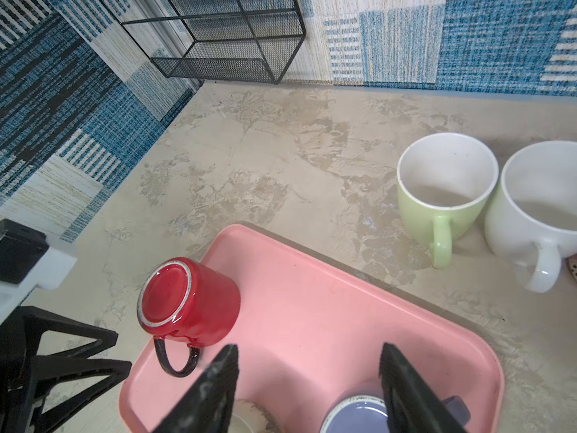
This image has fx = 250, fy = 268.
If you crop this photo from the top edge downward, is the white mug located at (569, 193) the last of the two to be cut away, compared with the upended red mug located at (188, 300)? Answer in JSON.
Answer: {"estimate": "no"}
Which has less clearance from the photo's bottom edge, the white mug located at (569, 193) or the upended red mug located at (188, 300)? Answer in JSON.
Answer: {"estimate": "the upended red mug"}
